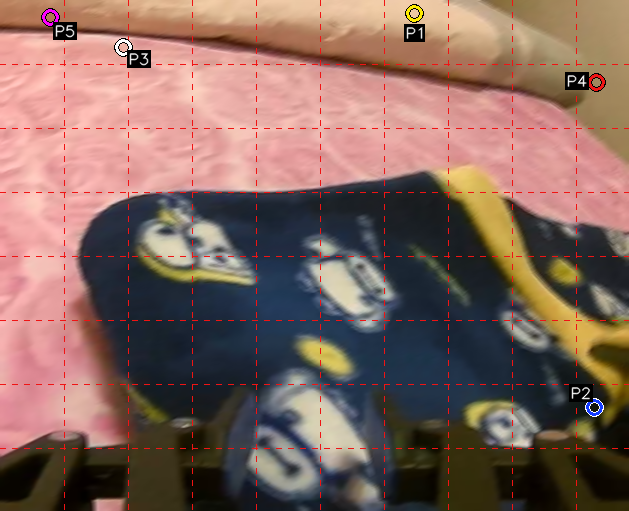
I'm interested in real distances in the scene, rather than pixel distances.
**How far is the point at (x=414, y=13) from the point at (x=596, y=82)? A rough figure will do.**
I'd say 128 cm.

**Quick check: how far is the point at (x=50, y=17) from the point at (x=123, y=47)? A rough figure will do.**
My estimate is 10 cm.

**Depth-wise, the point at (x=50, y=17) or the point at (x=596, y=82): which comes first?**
It's the point at (x=50, y=17).

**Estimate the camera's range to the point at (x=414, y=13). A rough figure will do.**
Close to 79 cm.

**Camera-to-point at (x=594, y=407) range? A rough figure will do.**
26 cm or so.

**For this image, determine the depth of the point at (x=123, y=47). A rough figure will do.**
Maybe 56 cm.

